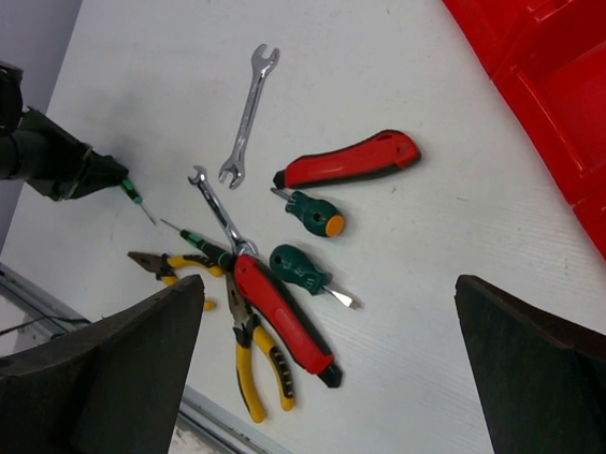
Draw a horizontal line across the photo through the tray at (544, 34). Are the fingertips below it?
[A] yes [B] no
A

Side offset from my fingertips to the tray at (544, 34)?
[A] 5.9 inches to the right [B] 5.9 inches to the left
A

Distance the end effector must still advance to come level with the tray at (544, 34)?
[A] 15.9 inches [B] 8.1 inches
B

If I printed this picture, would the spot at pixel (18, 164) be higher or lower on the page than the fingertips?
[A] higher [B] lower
A

